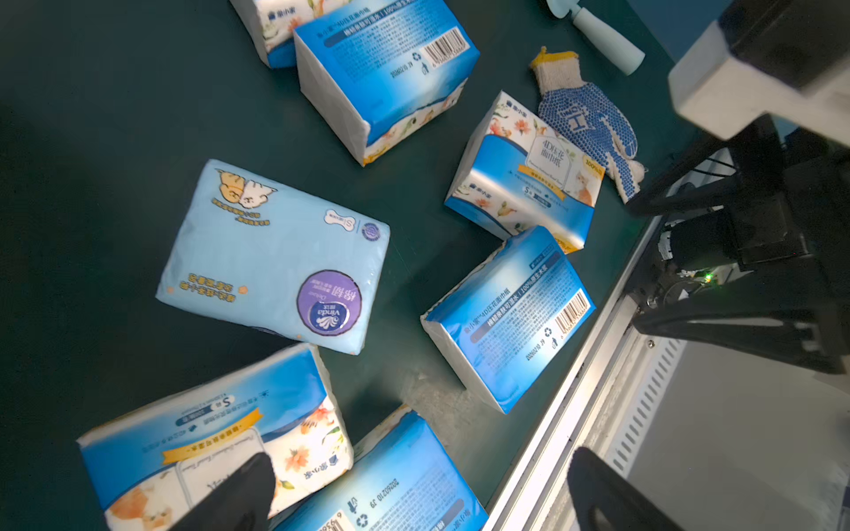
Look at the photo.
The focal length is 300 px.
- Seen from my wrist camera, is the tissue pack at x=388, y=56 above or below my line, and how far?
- Up 5.2 inches
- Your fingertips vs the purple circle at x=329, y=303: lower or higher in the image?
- Lower
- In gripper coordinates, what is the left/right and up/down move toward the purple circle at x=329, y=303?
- Left 2.6 inches and down 0.9 inches
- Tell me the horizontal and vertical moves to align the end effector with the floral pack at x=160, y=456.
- Left 5.8 inches and down 2.8 inches
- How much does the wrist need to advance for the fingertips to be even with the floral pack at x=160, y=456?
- ~1.8 inches
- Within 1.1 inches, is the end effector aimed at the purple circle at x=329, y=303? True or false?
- False
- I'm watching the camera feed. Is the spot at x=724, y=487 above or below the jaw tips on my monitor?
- Below
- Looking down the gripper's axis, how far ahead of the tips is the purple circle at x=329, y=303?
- ~4.8 inches
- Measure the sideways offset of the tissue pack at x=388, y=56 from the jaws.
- Left 1.0 inches
